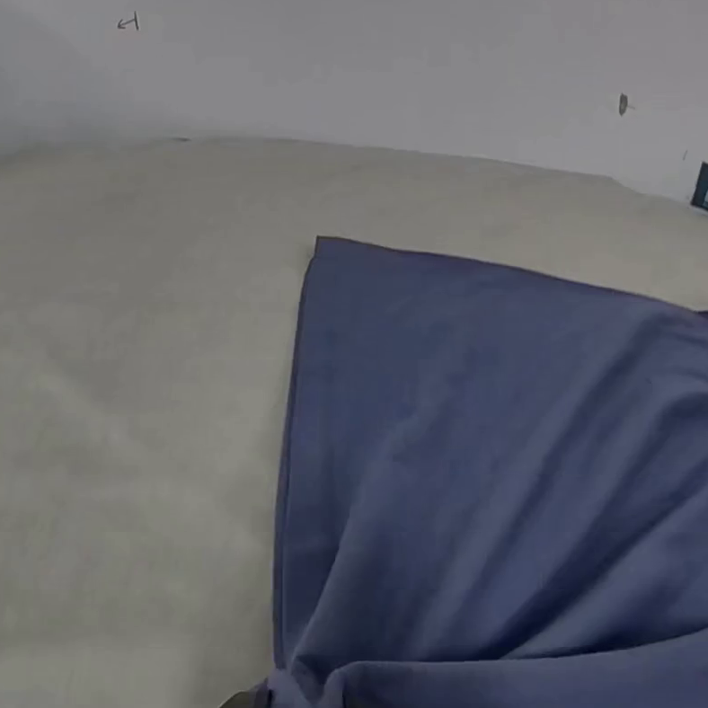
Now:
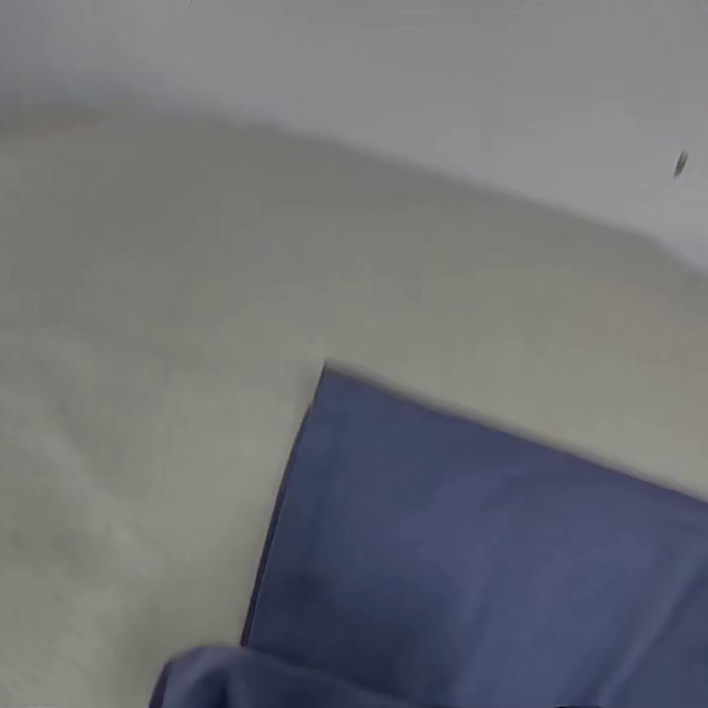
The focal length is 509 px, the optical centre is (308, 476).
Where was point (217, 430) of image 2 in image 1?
[200, 351]
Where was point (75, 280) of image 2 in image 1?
[63, 266]
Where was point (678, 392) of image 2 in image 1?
[646, 289]
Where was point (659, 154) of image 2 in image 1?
[599, 96]
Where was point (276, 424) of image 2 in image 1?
[253, 340]
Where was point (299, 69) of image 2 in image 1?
[247, 77]
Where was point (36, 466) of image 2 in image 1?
[38, 401]
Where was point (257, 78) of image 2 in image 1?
[209, 92]
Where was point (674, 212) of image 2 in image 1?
[626, 150]
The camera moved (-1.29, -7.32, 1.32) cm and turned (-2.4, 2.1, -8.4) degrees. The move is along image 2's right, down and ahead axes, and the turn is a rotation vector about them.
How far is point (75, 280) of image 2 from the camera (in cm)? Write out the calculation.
Match in image 1: (63, 266)
Lens distortion: too large to triangulate
Depth ≈ 35.3 cm
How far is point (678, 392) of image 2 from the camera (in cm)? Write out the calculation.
Match in image 1: (646, 289)
Lens distortion: too large to triangulate
Depth ≈ 41.0 cm
